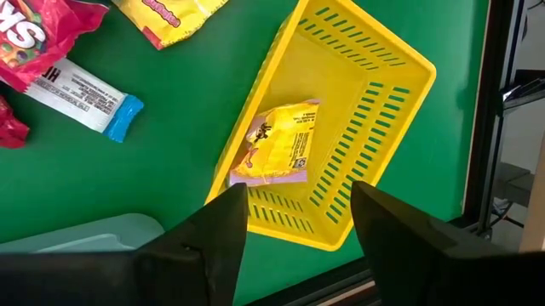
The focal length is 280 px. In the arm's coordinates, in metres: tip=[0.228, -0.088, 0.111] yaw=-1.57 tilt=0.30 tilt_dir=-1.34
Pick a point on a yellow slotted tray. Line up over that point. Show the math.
Yellow slotted tray: pixel (374, 93)
Going straight down, the gripper lands at: (248, 143)
Gap right in the picture ≈ 0.109 m
Gap up in the picture ≈ 0.031 m
Picture right, in the arm's axes = (cos(yaw), sin(yaw)) = (cos(-1.57), sin(-1.57)) = (0.001, -1.000)
Picture up, in the arm's axes = (-sin(yaw), cos(yaw)) = (1.000, 0.001)
Move = gap right * picture right + gap up * picture up = 0.109 * (0.001, -1.000) + 0.031 * (1.000, 0.001) = (0.031, -0.109) m
Goal = tip + move = (0.228, -0.088) + (0.031, -0.109) = (0.259, -0.197) m
Length of the move = sqrt(0.031^2 + (-0.109)^2) = 0.113 m
Lined up before the move (within 0.02 m)? 0.113 >= 0.02, so no
